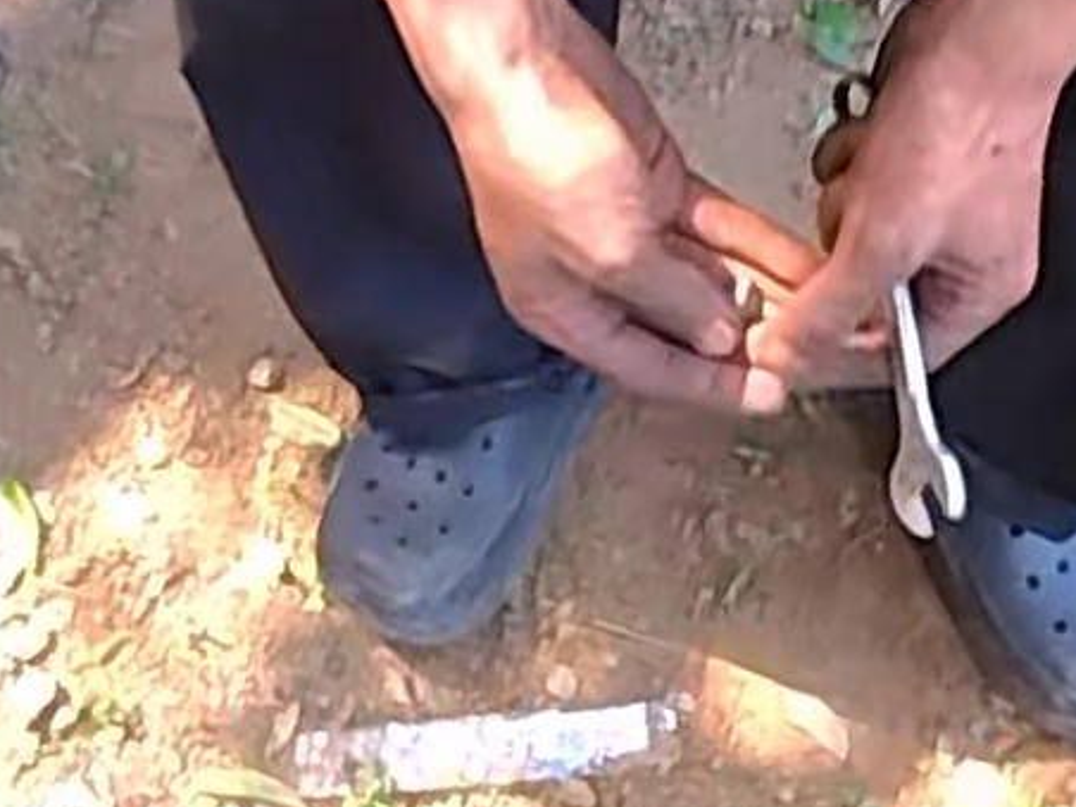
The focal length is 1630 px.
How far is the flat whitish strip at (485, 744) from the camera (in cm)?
89.5
